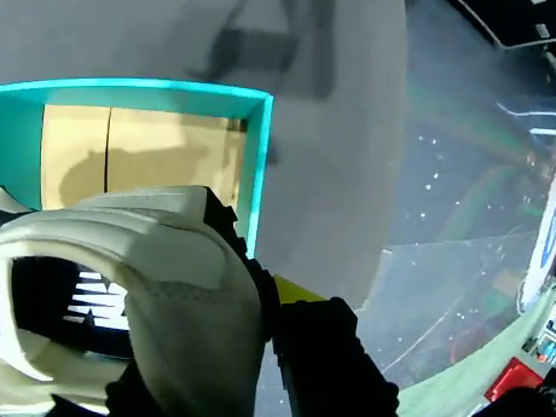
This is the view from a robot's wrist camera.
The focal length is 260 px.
> Okay, the surface at <458, 46> versus the box located at <260, 173>: which one's closer to the camera?
[1] the box located at <260, 173>
[2] the surface at <458, 46>
1
> Camera-to-surface at <354, 183> range?
[1] 16.7 inches
[2] 7.9 inches
1
> Range to the surface at <322, 143>?
[1] 15.5 inches
[2] 30.9 inches
1
